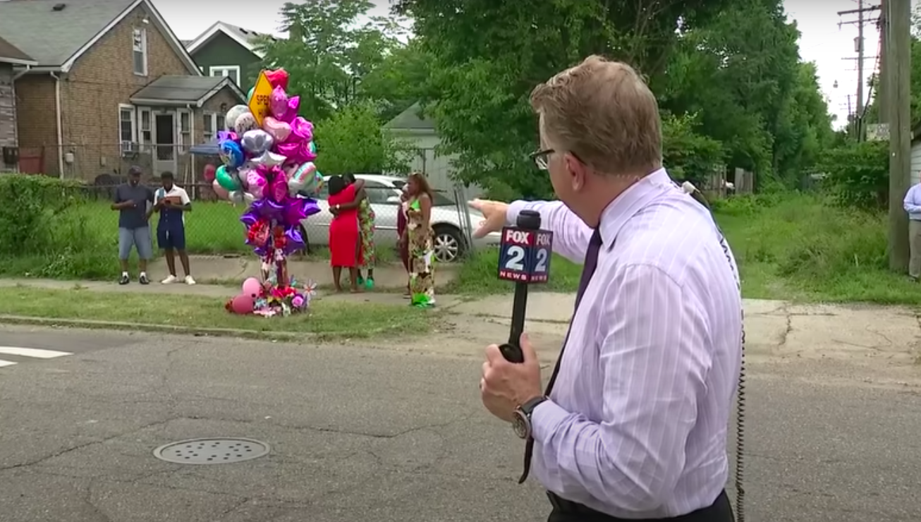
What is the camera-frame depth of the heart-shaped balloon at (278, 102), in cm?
1062.5
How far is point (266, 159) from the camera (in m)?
10.680
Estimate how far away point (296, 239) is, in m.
11.297
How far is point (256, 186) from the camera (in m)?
10.711
